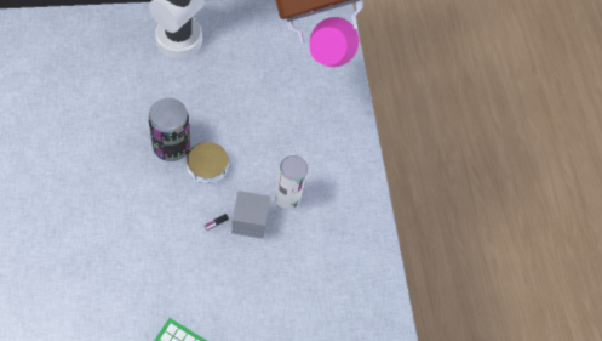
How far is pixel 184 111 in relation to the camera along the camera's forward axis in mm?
1344

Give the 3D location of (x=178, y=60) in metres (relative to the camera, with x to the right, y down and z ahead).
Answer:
(-0.276, -0.248, 1.556)

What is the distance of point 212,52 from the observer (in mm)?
1575

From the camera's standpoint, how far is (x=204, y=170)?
4.565 feet

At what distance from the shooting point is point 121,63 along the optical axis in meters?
1.535

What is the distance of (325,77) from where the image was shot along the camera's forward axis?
157.6 centimetres

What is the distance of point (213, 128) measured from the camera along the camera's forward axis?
1.482 metres

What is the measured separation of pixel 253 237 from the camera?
137.2 centimetres

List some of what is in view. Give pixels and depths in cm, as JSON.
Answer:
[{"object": "cup", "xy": [333, 41], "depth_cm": 118.7}, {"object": "block", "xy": [250, 214], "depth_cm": 132.5}, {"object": "can", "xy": [291, 181], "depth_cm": 130.1}]

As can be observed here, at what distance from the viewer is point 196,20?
1.615 metres

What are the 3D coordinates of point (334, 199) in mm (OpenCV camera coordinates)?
(68, 60, 1433)
